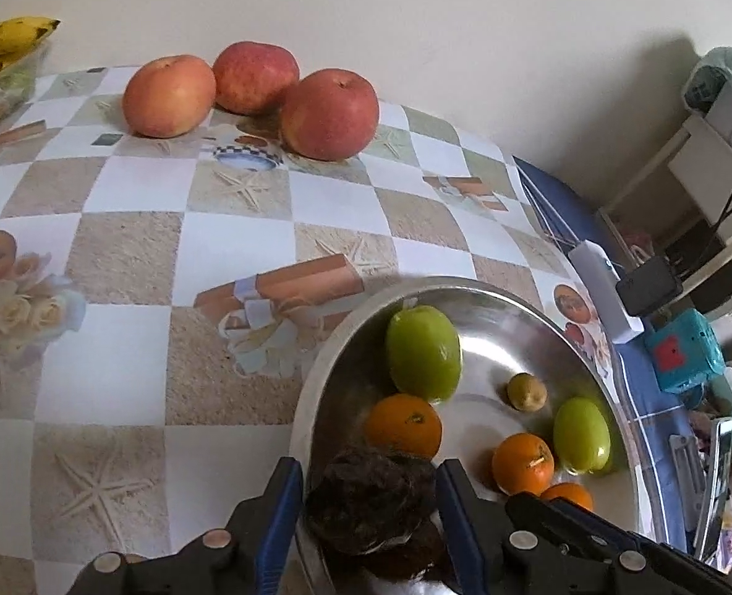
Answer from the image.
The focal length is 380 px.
Looking at the surface at (x=78, y=251) and the surface at (x=399, y=169), the one further back is the surface at (x=399, y=169).
Of the surface at (x=603, y=198) and the surface at (x=593, y=459), the more remote from the camera is the surface at (x=603, y=198).
Relative to the camera, the surface at (x=271, y=576) sits at a depth of seven centimetres.
The segment joining the surface at (x=603, y=198) and the surface at (x=78, y=251) has a length of seventy-three centimetres.
Measured in 3D, the distance from the surface at (x=399, y=169) to the surface at (x=603, y=80) is thirty-six centimetres.
